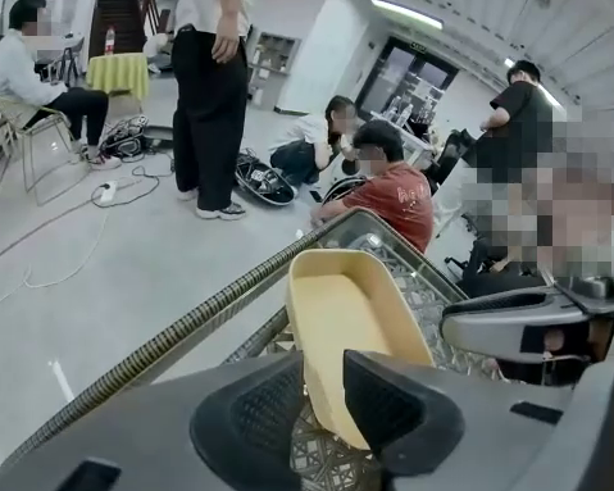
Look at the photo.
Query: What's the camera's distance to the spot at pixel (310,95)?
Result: 323.8 cm
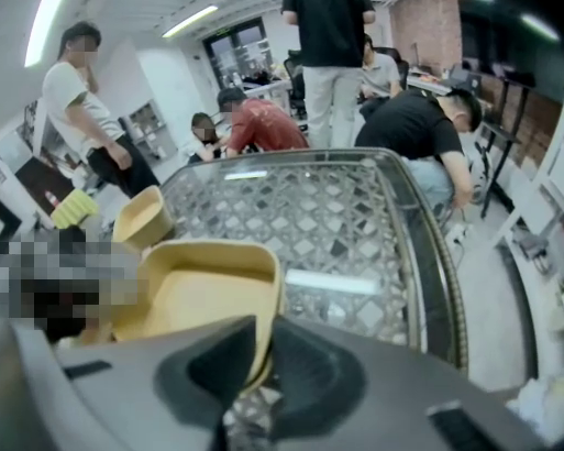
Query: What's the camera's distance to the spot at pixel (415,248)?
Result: 18.1 cm
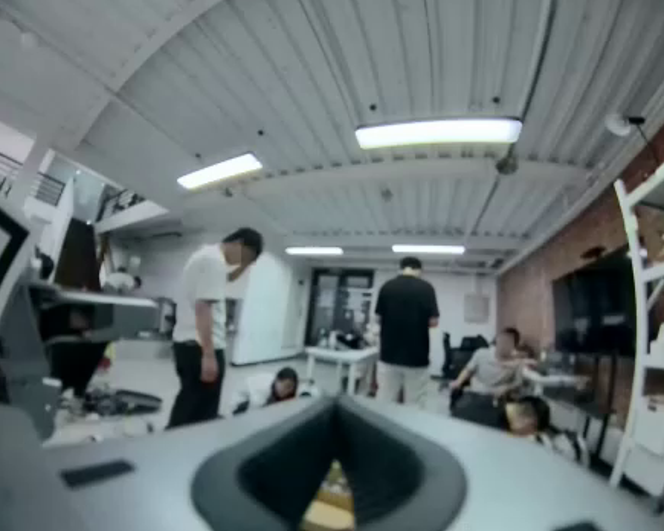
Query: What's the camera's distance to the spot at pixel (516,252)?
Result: 347.1 cm
